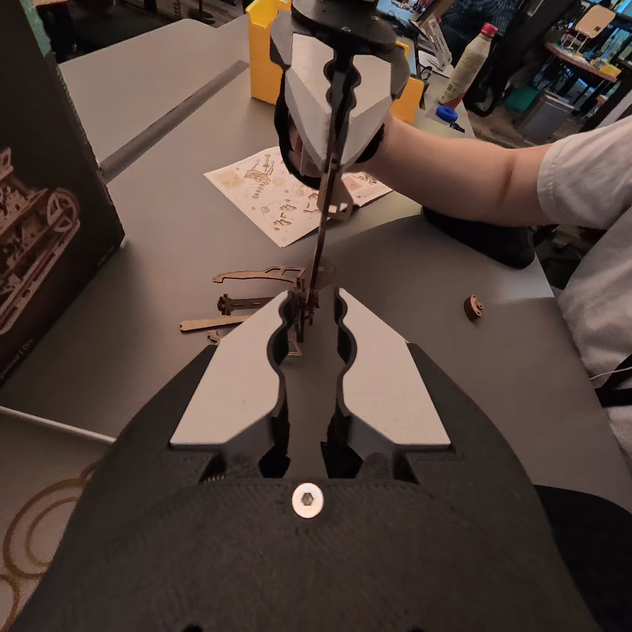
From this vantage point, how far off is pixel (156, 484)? 5.7 cm.
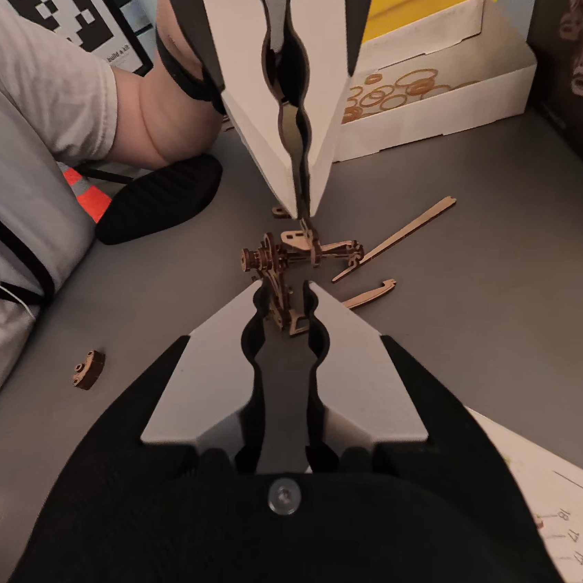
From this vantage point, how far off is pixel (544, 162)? 19.6 cm.
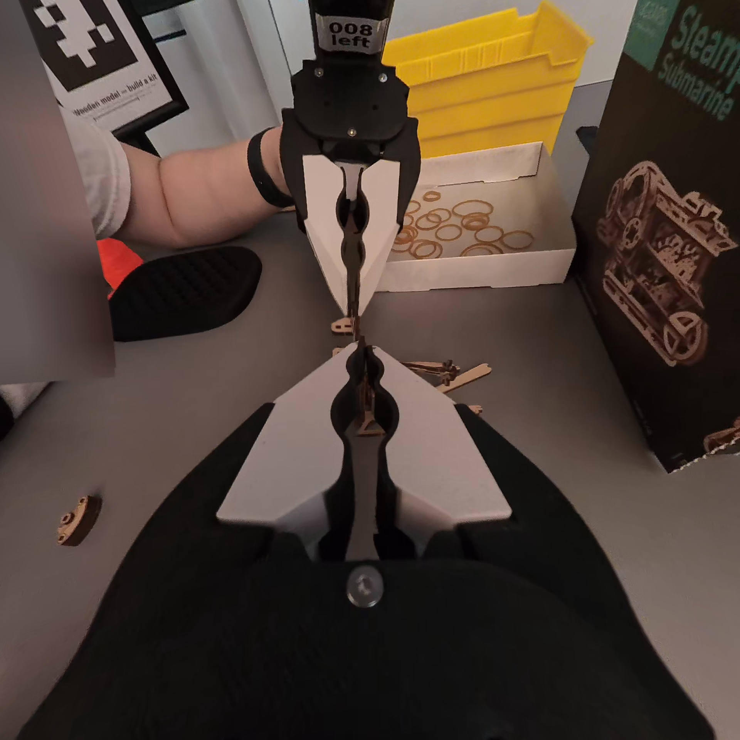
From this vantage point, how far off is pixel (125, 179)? 32.8 cm.
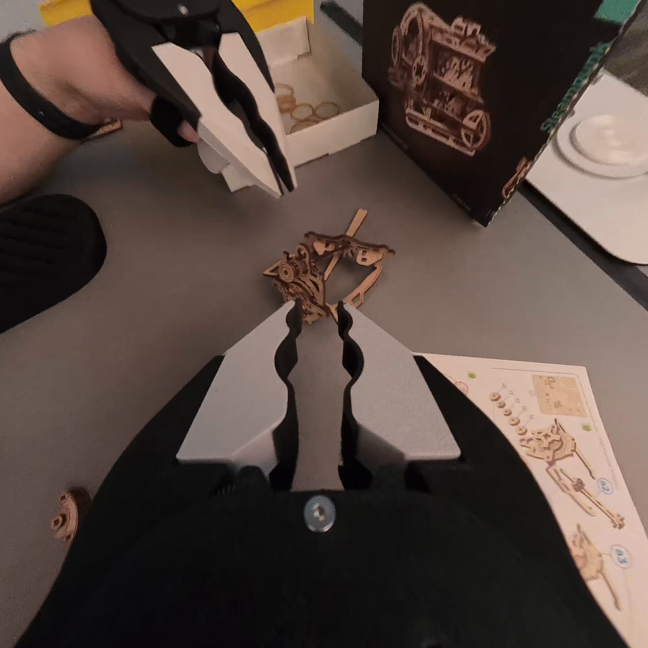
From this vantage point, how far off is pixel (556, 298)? 21.3 cm.
